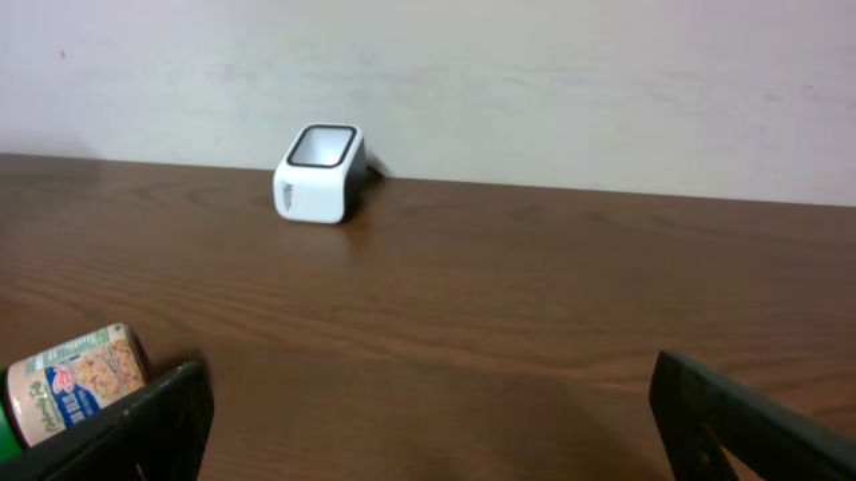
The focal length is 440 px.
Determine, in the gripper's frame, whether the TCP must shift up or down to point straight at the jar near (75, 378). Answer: down
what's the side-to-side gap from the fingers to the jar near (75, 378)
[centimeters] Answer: left by 19.7 centimeters
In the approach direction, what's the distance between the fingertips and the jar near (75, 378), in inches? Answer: approximately 4.5 inches
